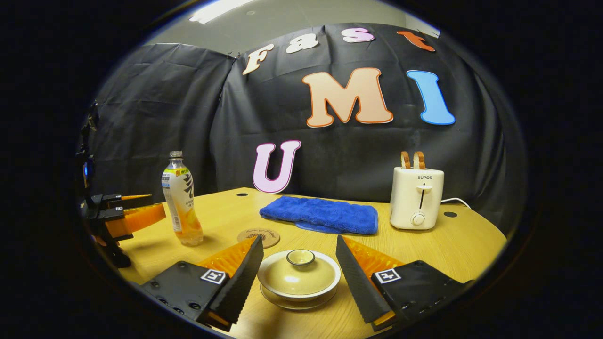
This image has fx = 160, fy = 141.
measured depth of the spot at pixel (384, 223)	0.372 metres
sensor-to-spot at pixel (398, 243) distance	0.254 metres
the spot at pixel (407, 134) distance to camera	0.474 metres
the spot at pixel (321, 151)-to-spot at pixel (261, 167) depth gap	0.138 metres
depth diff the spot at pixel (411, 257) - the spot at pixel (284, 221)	-0.229 metres
